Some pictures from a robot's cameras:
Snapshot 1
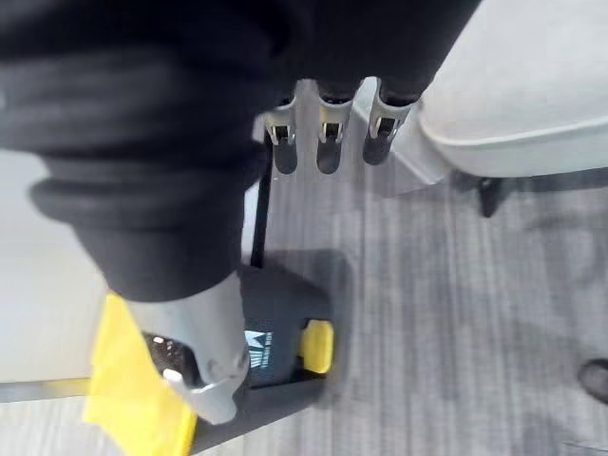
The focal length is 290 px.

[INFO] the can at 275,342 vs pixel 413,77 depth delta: 19.2in
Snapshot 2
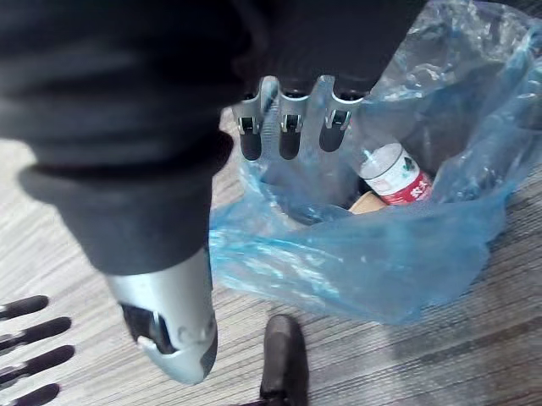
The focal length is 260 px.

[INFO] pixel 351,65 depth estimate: 3.0in
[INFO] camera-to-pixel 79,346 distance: 28.5in
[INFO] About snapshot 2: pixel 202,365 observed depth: 4.1in
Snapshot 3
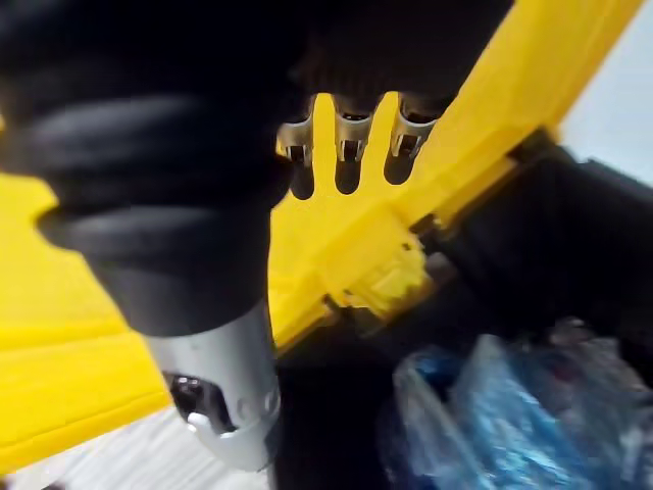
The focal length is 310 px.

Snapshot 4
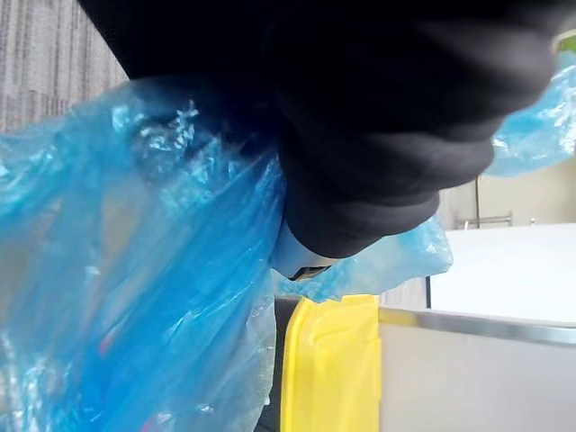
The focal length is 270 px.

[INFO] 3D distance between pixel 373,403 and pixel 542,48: 29.4in
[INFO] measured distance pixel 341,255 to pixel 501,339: 25.6in
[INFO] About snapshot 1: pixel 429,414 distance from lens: 22.2in
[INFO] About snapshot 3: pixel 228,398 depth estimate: 3.4in
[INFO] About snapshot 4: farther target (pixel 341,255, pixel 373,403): pixel 373,403
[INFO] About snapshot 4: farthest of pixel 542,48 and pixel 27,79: pixel 27,79
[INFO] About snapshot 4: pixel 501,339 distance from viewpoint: 21.4in
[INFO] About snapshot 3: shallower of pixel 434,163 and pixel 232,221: pixel 232,221
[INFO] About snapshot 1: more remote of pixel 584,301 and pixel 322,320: pixel 322,320
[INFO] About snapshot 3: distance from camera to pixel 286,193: 2.9in
